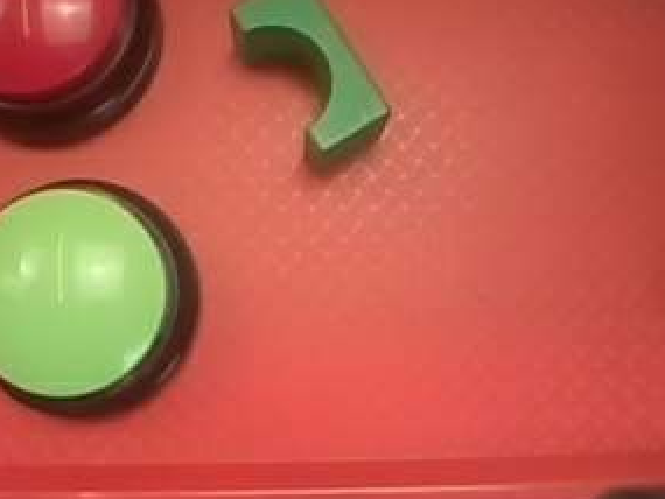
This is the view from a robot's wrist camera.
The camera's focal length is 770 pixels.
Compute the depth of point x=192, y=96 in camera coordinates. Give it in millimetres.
~297 mm
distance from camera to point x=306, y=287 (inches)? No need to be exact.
~11 in
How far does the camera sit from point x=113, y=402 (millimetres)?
~268 mm
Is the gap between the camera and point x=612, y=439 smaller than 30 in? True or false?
True
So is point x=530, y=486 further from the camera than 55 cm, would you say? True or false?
False
